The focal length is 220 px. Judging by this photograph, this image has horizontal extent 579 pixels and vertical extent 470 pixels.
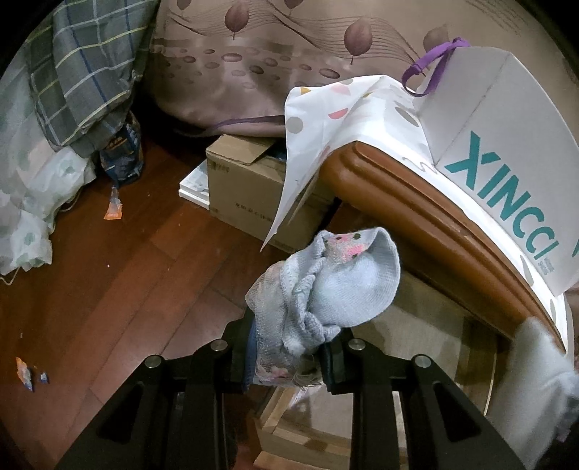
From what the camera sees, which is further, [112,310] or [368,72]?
[112,310]

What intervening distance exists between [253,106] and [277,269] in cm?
51.4

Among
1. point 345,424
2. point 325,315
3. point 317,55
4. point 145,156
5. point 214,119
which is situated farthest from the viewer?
point 145,156

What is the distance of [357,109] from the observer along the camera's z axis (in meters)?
0.17

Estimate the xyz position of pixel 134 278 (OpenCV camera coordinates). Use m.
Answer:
(-0.408, 0.088, 0.483)

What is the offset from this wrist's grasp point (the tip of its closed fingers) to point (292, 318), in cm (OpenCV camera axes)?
(0.2, -0.6, -4.6)

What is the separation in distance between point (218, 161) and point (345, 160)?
0.41 meters

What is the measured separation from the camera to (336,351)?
7.6 centimetres

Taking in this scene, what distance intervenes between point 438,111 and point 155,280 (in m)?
0.64

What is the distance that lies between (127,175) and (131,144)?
0.405 feet

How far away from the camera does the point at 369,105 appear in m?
0.16

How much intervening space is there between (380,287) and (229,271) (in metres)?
0.52

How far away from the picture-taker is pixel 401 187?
11.0 cm

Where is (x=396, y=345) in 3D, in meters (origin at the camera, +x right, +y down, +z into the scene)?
(0.162, 0.150, 0.285)

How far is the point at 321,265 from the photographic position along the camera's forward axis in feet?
0.30

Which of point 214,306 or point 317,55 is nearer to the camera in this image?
point 317,55

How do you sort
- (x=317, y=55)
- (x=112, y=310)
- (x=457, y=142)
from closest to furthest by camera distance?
1. (x=457, y=142)
2. (x=317, y=55)
3. (x=112, y=310)

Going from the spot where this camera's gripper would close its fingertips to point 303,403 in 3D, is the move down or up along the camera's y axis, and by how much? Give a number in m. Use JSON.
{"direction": "down", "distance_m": 0.159}

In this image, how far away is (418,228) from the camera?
11.3cm

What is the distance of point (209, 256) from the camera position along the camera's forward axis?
568 mm

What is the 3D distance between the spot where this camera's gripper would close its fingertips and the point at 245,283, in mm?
442

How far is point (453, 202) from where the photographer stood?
11.1cm

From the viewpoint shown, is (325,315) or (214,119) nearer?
(325,315)

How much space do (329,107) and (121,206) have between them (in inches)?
26.45

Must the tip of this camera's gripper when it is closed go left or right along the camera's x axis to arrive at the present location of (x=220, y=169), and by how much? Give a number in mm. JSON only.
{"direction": "left", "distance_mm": 153}

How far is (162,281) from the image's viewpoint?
0.50 meters

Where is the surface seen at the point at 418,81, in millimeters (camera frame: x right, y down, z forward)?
(264, -335, 303)
